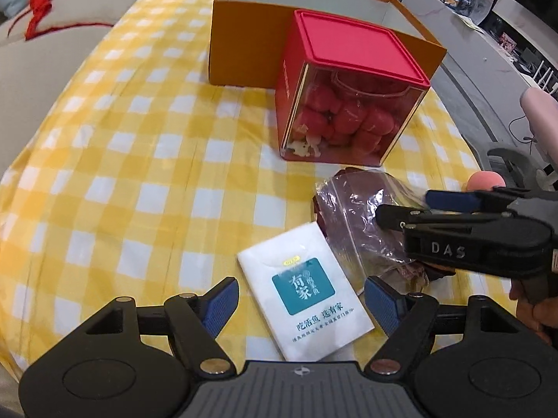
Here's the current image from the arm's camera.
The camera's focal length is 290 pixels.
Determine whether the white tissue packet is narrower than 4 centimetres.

no

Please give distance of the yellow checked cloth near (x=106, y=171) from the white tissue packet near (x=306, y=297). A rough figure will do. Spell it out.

twenty-two centimetres

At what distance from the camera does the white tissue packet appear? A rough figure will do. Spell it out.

twenty centimetres

